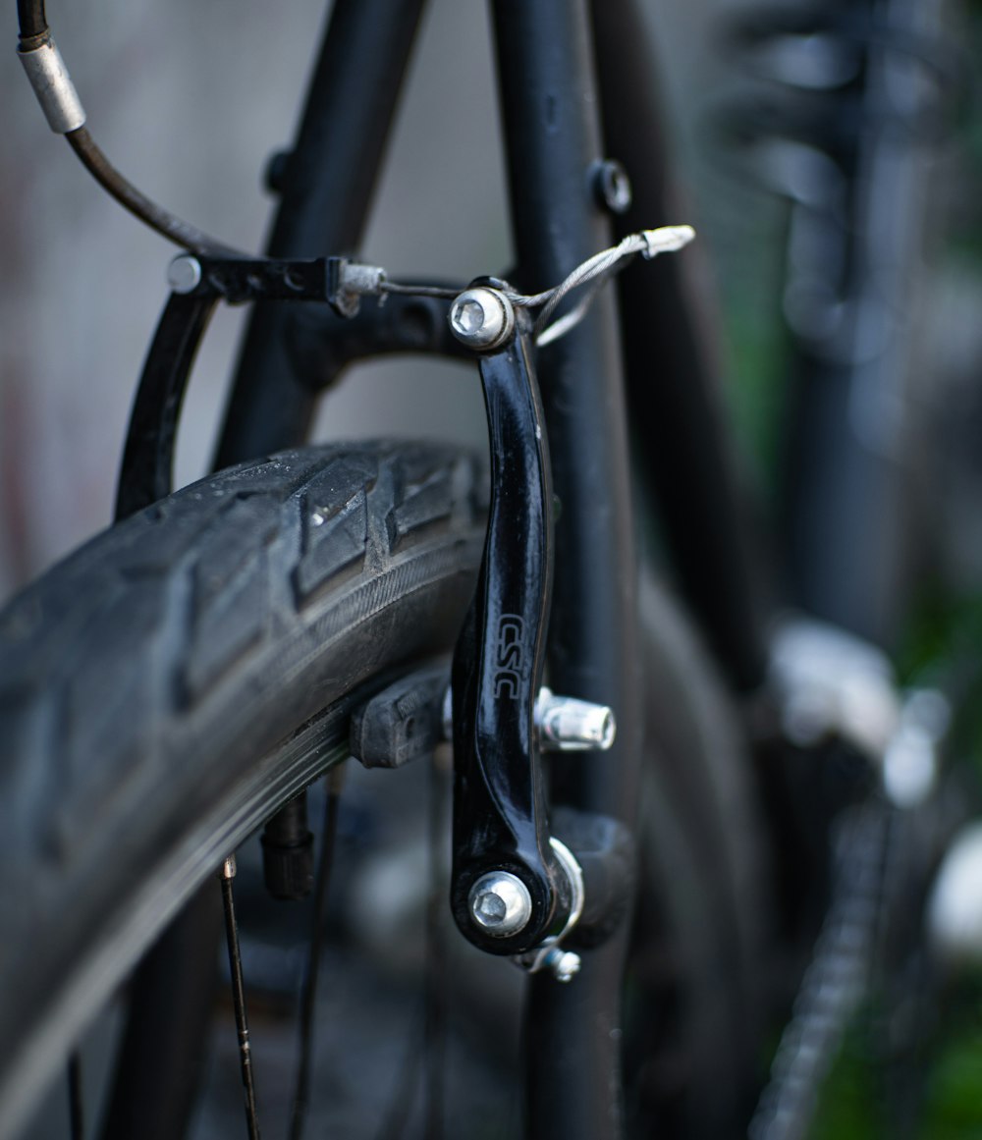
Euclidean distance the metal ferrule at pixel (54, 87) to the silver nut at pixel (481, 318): 9.2 centimeters
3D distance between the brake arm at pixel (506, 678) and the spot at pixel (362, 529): 3.6 centimeters
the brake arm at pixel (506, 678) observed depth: 34.3 centimeters
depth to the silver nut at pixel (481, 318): 33.1 centimeters
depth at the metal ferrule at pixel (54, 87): 35.3 centimeters
